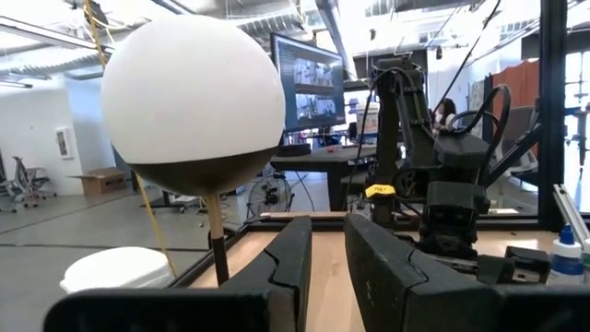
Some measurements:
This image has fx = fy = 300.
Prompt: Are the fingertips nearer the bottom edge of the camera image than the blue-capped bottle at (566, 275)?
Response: no

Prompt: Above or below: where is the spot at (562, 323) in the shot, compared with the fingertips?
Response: below

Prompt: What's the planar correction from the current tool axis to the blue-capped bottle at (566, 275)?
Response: 0.326 m to the right, 0.196 m down

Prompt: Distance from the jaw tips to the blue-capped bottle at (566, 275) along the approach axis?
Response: approximately 0.208 m

